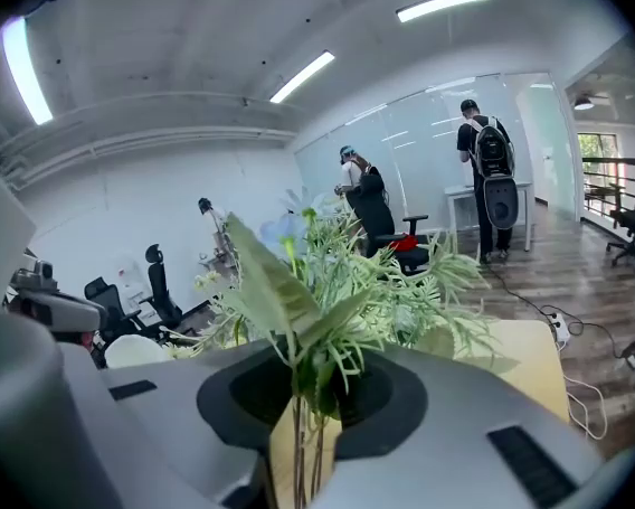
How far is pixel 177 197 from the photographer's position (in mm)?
2437

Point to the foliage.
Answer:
(333, 286)

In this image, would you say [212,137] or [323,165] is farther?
[323,165]

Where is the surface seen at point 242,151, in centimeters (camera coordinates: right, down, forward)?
(-175.6, -239.8, 338.3)

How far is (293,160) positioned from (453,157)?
3.87 meters

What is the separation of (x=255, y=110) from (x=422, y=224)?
4.69 metres

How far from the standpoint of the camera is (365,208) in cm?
153.2

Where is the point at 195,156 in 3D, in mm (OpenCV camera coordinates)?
(-2428, -1947, 2627)

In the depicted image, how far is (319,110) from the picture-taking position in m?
3.26

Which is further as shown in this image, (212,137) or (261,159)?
(261,159)

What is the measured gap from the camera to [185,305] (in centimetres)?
248.1

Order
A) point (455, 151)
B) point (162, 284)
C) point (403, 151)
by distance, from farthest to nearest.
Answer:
1. point (403, 151)
2. point (455, 151)
3. point (162, 284)

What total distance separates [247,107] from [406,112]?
3.49 meters

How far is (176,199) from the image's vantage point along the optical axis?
7.955 ft

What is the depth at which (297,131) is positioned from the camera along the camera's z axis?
3.83 m

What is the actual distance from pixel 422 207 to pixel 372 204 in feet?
6.65

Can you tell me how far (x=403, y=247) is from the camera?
1451 millimetres

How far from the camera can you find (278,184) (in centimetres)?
409.0

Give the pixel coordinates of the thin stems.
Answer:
(297,453)
